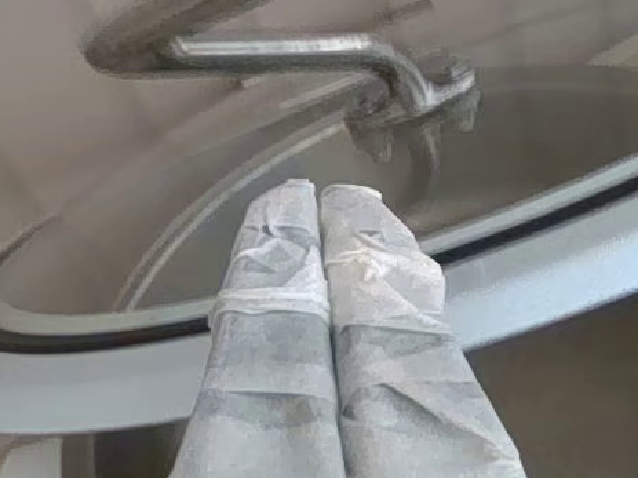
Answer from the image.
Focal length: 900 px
1. What's the distance from my viewpoint to point <40, 132>?
Around 0.459 m
2. Can you tell if point <50, 14> is more than 0.9 m away from the camera?
No
3. Let me check the distance from point <44, 48> to point <597, 422>.
Around 0.314 m
4. Find the distance between point <44, 48> and the camera.
Around 0.435 m
5. I'd like the distance from the camera to point <597, 422>.
Around 0.405 m
6. Quick check: how far is point <50, 14> from point <40, 132>?
Around 0.064 m
